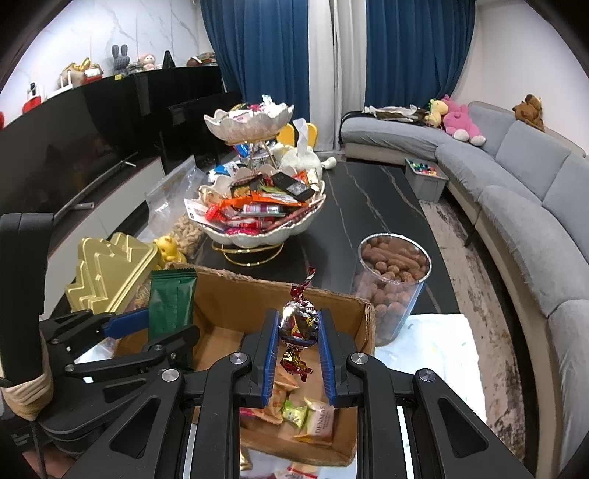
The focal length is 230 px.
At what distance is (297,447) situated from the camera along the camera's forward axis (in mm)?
191

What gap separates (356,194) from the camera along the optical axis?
66.1 centimetres

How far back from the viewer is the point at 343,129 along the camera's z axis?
5.099 feet

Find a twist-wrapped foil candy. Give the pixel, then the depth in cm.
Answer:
[298, 324], 11.5 cm

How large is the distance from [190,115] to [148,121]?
0.34 meters

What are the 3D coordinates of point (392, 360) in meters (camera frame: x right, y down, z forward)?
(0.143, 0.159, 0.293)

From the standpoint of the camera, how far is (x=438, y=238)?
3.641 ft

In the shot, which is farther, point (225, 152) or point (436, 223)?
point (225, 152)

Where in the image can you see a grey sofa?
[515, 184]

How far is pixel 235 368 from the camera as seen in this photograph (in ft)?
0.23

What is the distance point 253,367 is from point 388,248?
26.4 centimetres

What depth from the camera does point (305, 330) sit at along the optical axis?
0.377 feet

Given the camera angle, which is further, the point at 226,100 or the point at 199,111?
the point at 226,100

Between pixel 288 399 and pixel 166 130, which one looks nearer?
pixel 288 399

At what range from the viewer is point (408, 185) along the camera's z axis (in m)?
0.72

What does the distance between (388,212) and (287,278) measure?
35.5 cm

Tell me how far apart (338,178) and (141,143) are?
159.5 centimetres

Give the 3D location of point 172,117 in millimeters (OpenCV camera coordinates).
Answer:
(-849, -921, 1158)

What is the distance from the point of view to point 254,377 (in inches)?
2.83

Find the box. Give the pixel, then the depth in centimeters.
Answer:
[253,298], 24.4 centimeters
